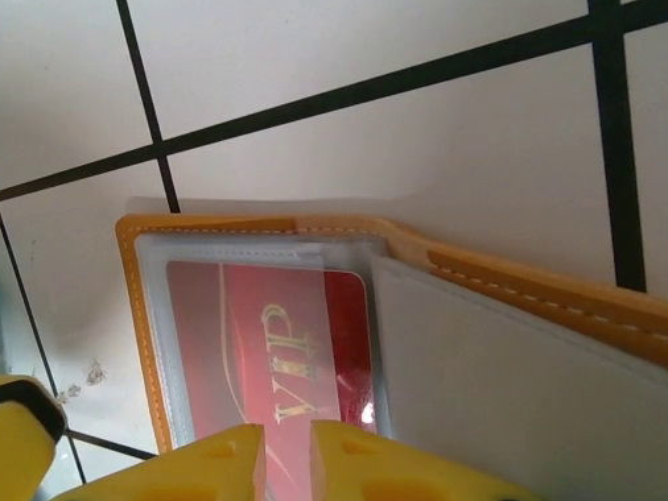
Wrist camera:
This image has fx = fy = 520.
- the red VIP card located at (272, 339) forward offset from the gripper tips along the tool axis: 2.6 cm
